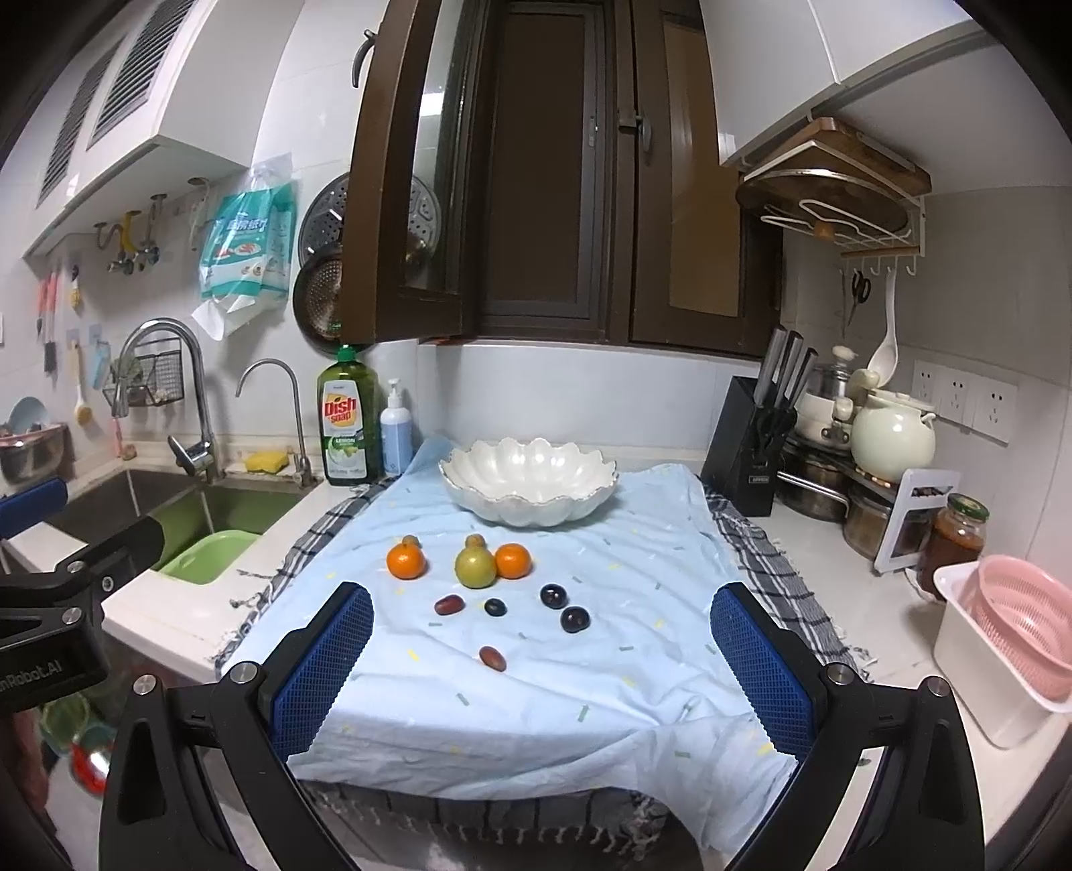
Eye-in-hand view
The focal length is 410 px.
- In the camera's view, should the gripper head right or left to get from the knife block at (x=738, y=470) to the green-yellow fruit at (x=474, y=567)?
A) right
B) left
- B) left
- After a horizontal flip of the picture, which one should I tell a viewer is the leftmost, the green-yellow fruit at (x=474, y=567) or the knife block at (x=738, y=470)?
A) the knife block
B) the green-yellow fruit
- A) the knife block
